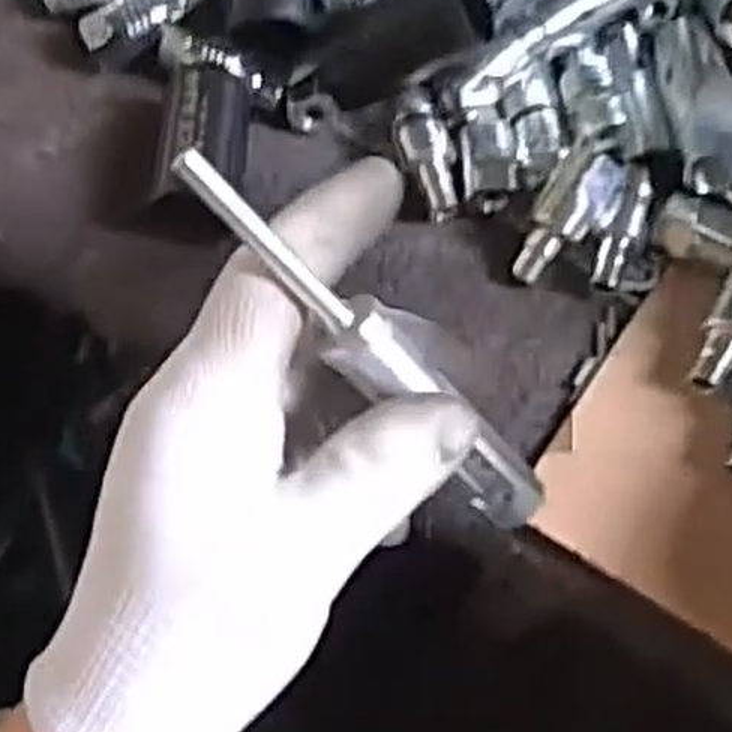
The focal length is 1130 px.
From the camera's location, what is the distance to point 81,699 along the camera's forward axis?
253 mm

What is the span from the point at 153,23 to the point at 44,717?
287 mm

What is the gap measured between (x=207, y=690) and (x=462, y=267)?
217 mm

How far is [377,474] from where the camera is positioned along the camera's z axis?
0.266 m

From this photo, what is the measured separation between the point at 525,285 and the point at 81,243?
0.167 meters

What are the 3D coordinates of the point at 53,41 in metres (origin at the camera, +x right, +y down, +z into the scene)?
(-0.127, -0.132, 0.460)

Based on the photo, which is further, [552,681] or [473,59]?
[552,681]

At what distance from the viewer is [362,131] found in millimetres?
464

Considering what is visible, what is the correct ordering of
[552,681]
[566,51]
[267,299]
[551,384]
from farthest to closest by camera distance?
[552,681]
[566,51]
[551,384]
[267,299]

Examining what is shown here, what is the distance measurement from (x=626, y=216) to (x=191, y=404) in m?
0.228

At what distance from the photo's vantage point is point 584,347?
0.421 metres

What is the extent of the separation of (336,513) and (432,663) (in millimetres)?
650

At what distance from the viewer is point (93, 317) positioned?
42.7 cm

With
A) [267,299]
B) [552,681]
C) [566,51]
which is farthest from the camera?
[552,681]

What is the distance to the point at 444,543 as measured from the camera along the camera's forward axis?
0.397 meters

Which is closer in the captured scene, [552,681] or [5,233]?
[5,233]

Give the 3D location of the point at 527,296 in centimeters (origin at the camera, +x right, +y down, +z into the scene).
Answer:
(6.0, -2.6, 42.9)

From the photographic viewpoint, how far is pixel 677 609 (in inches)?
14.66

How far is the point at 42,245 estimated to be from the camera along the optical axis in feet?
1.394

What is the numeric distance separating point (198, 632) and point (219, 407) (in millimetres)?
52

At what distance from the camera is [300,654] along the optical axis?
10.58 inches

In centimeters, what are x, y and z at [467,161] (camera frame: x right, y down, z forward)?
(3.8, -7.8, 43.8)
